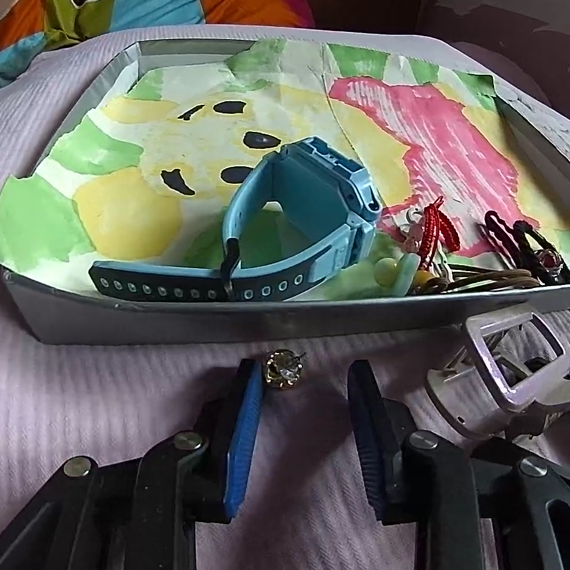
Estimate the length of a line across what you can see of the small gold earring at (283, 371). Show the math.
True size ≈ 1.3 cm
Opposite edges: (283, 348), (283, 389)
Apparent size = 389 - 348 = 41 px
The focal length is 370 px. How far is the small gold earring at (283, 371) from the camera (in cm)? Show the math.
Depth = focal length · true size / apparent size = 370 · 1.3 / 41 = 11.7 cm
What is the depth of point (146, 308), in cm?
9.6
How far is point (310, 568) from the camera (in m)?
0.081
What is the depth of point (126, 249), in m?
0.138
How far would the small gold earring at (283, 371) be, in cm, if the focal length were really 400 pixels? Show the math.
Depth = focal length · true size / apparent size = 400 · 1.3 / 41 = 12.7 cm
